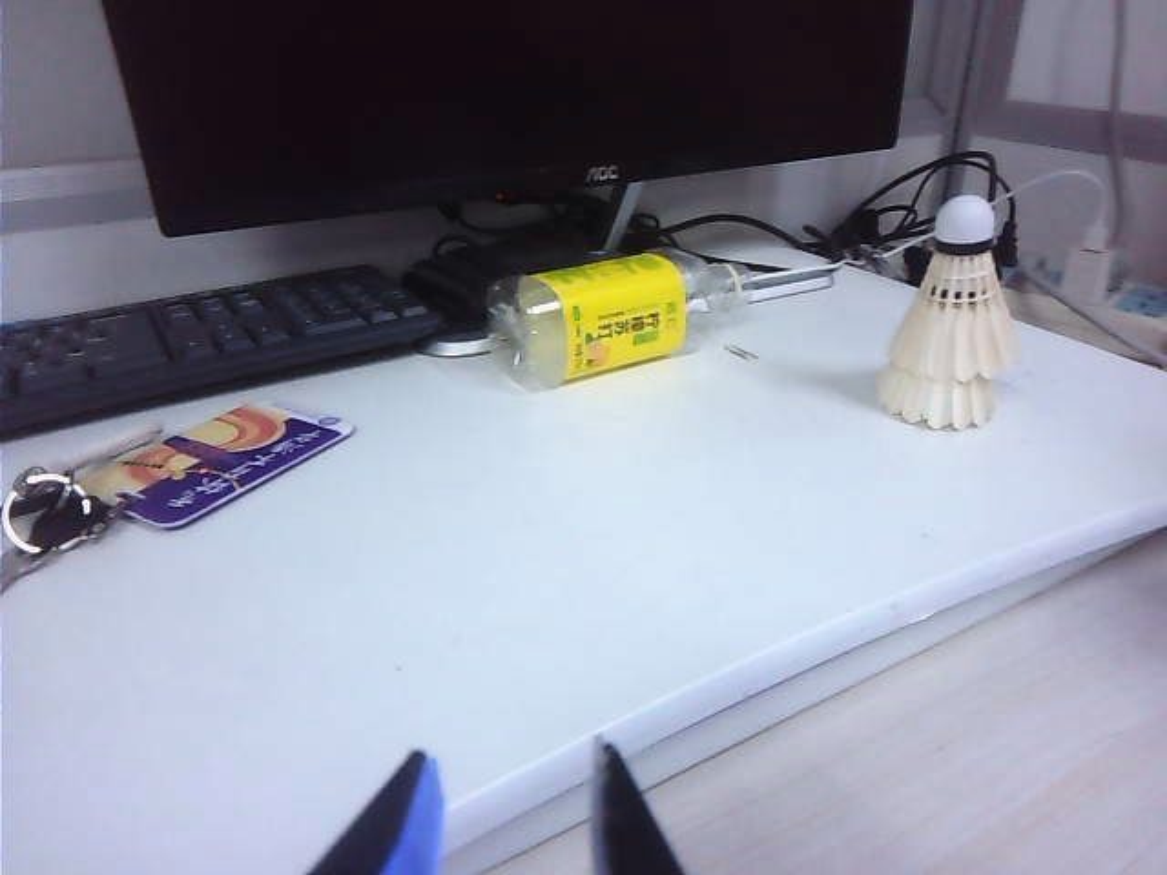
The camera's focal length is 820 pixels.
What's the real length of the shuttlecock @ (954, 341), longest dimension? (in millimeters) 97 mm
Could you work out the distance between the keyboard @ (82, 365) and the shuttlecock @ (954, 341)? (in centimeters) 45.0 cm
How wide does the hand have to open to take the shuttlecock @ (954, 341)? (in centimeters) 5.1 cm
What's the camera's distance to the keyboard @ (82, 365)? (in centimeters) 43.6 cm
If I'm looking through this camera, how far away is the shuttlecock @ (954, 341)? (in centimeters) 41.9 cm
